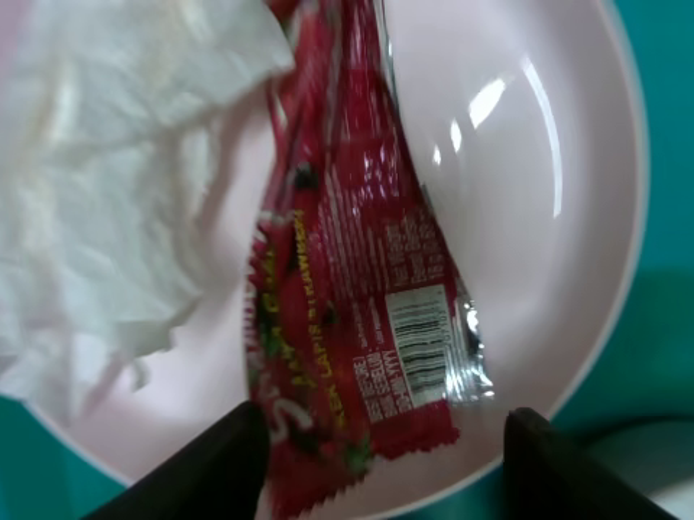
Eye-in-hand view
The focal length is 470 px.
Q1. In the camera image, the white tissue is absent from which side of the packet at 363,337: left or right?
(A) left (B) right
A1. (B) right

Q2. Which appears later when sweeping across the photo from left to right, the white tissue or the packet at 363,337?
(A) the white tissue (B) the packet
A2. (B) the packet

